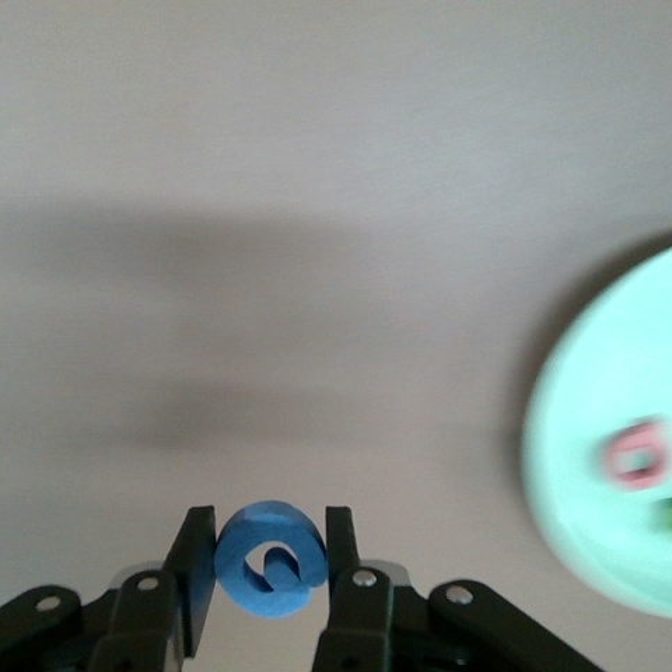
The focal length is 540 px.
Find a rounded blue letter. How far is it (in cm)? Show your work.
Location: (269, 562)
Edge pixels: (229, 519), (309, 598)
Apparent span = √((309 − 229)² + (598 − 519)²) = 112 px
Real span ≈ 3.1 cm
Depth = focal length × real span ÷ apparent span = 540 × 3.1 ÷ 112 = 14.9 cm
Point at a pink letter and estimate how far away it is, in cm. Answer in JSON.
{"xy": [639, 455], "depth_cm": 26.9}
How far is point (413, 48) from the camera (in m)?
0.238
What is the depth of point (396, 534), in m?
0.294
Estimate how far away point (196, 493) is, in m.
0.294
